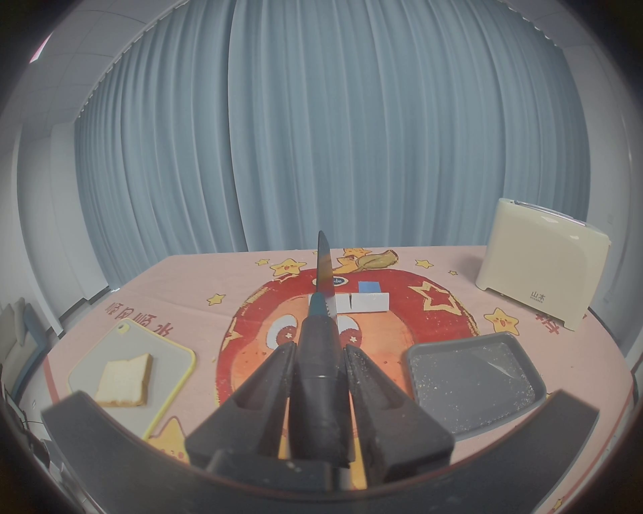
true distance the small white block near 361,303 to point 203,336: 0.236 metres.
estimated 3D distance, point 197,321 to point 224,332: 0.066 metres.
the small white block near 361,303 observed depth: 0.238 metres.
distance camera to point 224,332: 0.220 metres.
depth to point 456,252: 0.390 metres.
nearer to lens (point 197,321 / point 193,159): Point 197,321.
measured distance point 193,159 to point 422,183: 1.321 metres.
